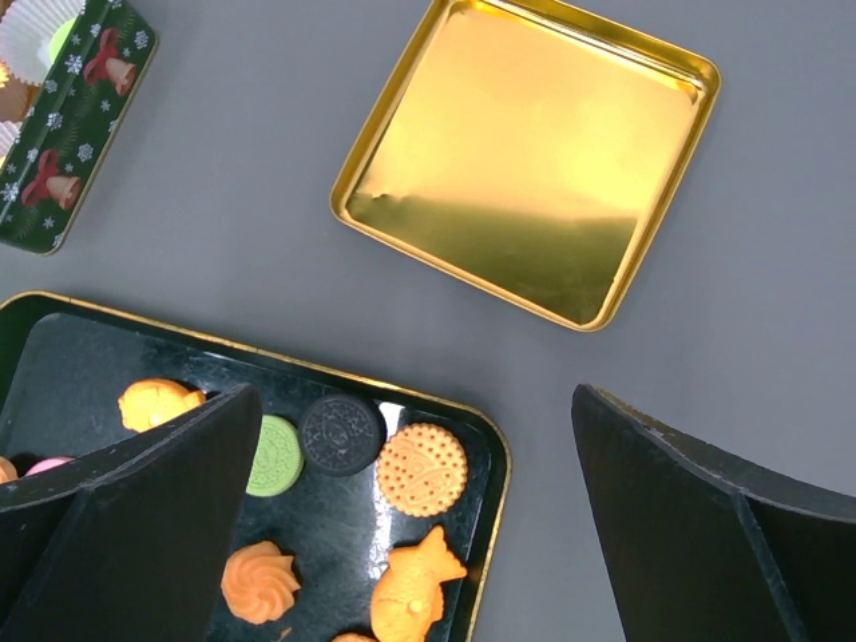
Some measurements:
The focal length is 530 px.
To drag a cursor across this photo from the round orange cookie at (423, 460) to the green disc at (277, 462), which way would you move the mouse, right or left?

left

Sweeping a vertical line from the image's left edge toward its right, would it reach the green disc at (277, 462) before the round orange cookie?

yes

